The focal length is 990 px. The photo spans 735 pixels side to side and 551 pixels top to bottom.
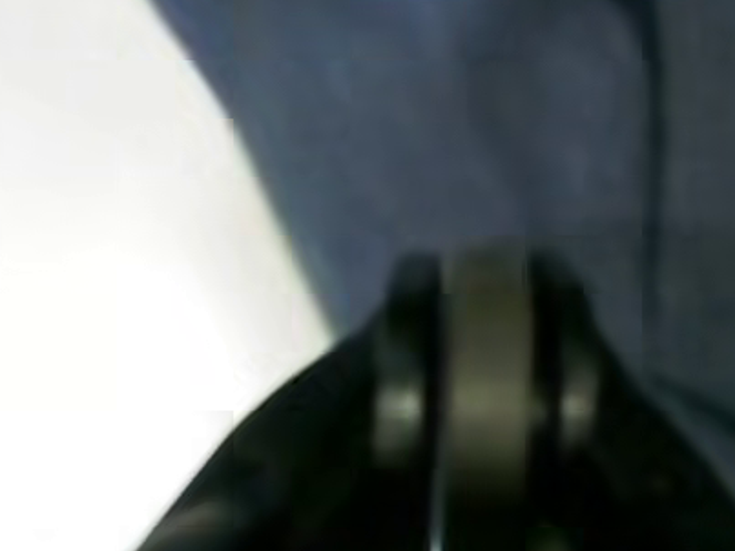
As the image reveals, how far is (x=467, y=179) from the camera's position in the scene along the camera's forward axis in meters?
0.162

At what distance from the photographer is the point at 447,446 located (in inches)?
3.60

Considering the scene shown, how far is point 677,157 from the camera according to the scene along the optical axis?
157 mm

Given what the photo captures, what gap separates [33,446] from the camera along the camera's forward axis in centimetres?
16.4

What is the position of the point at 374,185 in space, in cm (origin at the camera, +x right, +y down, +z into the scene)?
(0.2, -1.4, 16.1)

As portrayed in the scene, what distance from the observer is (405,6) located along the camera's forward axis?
0.161 m

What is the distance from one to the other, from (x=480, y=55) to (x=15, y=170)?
74mm

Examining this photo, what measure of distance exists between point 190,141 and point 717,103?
0.271 feet

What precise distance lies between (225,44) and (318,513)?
96mm

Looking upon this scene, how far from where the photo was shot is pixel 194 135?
159 mm

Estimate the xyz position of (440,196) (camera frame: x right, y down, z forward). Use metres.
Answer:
(0.012, -0.012, 0.161)

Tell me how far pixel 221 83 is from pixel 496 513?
92 mm

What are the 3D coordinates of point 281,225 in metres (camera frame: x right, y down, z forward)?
(-0.013, -0.007, 0.159)

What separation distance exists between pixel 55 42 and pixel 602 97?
0.084 m

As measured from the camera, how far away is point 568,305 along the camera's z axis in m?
0.100

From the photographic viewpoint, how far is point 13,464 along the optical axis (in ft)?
0.538

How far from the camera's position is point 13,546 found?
0.541ft

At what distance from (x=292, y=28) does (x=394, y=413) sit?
0.282 feet
